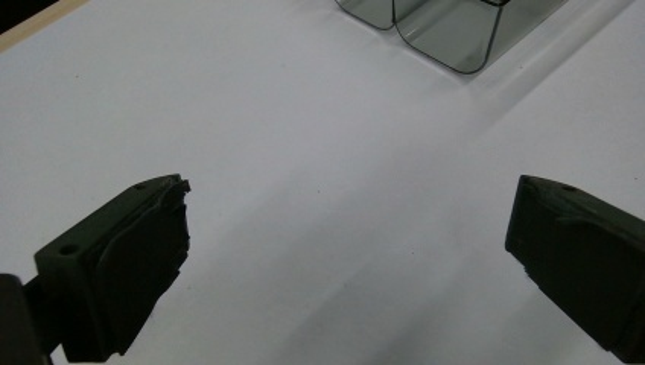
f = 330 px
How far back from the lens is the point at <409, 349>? Approx. 123 mm
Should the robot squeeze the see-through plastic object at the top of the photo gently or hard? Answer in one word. Gently
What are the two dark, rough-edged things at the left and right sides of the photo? The gripper's fingers
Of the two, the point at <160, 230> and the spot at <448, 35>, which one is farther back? The spot at <448, 35>
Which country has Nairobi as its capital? Kenya
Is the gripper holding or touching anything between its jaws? No, the gripper's jaws are open with nothing between them.
